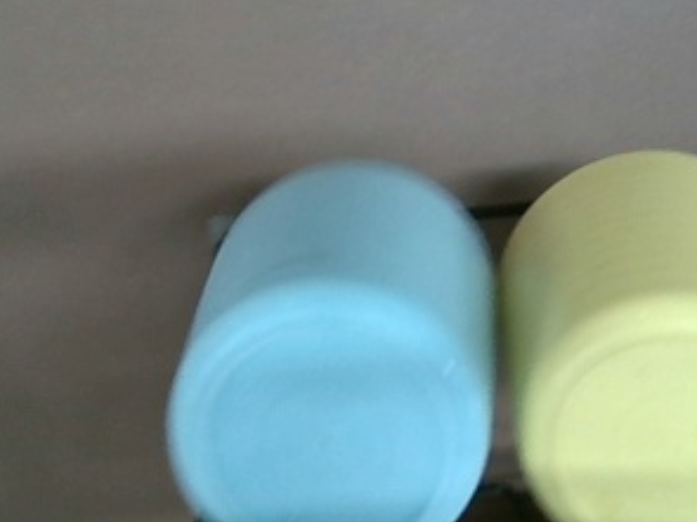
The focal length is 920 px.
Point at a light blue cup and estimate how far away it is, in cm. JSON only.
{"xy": [327, 379], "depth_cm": 15.8}
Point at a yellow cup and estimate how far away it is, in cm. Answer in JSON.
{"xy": [669, 369], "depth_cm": 15.9}
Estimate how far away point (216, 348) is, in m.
0.16
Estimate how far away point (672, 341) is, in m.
0.16
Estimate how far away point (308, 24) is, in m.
0.30
